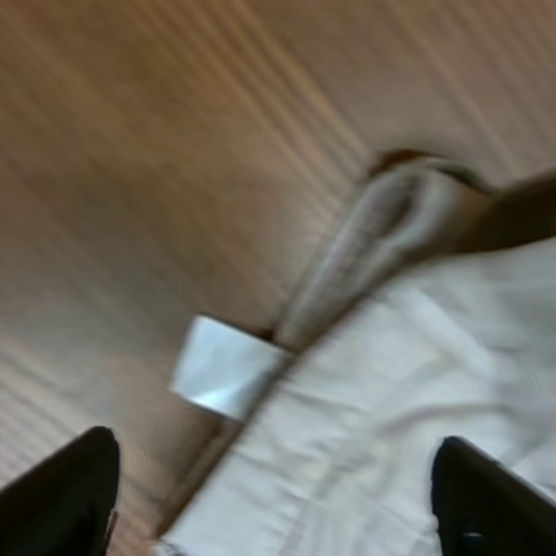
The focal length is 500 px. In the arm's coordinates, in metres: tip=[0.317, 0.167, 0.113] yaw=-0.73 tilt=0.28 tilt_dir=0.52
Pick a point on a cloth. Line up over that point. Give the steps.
Cloth: pixel (553, 348)
Spot straight below the gripper: (251, 302)
Gap right in the picture ≈ 0.140 m
Gap up in the picture ≈ -0.023 m
Picture right, in the arm's axes = (cos(yaw), sin(yaw)) = (cos(-0.73), sin(-0.73)) = (0.745, -0.667)
Picture up, in the arm's axes = (-sin(yaw), cos(yaw)) = (0.667, 0.745)
Move = gap right × picture right + gap up × picture up = 0.140 × (0.745, -0.667) + (-0.023) × (0.667, 0.745) = (0.089, -0.111) m
Goal = tip + move = (0.317, 0.167) + (0.089, -0.111) = (0.406, 0.056) m
Distance to move = √(0.089² + (-0.111)²) = 0.142 m
Already lined up (within 0.02 m)? 0.142 ≥ 0.02, so no
